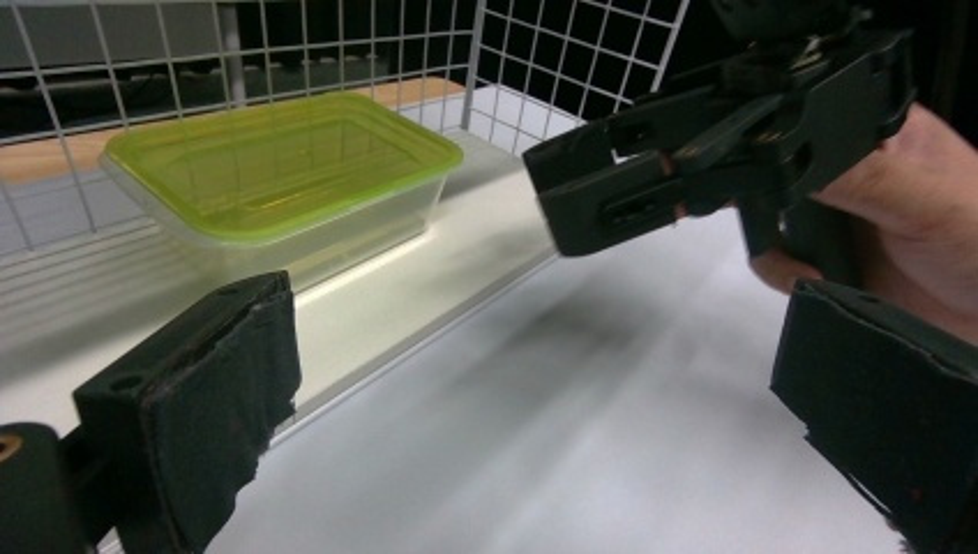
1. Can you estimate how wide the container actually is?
Roughly 139 mm.
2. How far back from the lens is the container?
310 mm from the camera.
